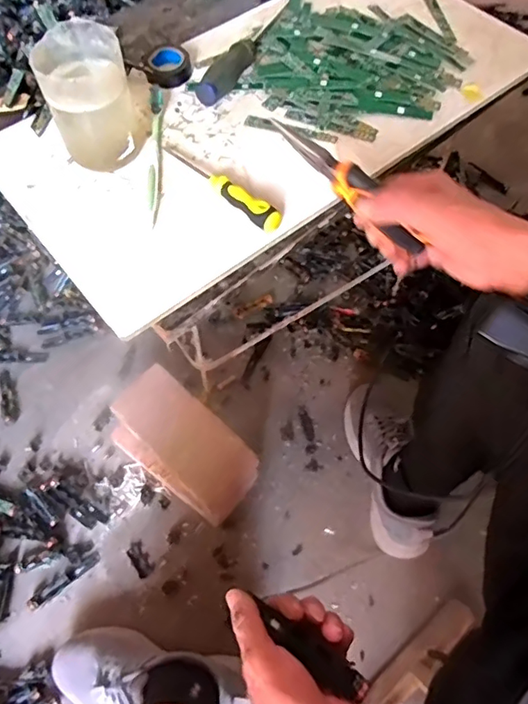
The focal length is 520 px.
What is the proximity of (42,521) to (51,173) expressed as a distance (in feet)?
1.669

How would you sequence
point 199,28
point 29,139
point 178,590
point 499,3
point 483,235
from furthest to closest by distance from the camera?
point 499,3
point 178,590
point 199,28
point 29,139
point 483,235

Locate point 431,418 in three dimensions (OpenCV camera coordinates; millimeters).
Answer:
(202, 81, 633)

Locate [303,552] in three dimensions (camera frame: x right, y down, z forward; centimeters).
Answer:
(5.7, 29.3, 76.7)

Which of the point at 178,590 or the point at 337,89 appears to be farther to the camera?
the point at 178,590

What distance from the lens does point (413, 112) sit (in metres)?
0.552

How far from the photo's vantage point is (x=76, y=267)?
0.466 metres

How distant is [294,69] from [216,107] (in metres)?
0.096

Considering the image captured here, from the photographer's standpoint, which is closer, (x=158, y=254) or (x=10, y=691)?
(x=158, y=254)

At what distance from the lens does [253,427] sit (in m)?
0.867

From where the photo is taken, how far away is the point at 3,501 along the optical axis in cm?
78.0

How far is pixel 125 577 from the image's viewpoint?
739 mm

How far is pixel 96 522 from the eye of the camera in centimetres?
77.8

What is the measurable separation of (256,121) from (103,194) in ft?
0.580

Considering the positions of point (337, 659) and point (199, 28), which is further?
point (199, 28)

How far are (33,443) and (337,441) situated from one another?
0.485 meters

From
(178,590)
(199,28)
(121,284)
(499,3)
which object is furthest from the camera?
(499,3)

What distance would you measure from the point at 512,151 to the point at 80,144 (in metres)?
0.922

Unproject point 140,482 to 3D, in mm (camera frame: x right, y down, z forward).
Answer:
(-190, 202, 809)

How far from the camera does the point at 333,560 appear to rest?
764 mm

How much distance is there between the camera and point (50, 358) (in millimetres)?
901

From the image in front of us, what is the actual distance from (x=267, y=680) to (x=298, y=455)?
1.639 feet

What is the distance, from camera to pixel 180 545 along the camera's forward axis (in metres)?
0.769
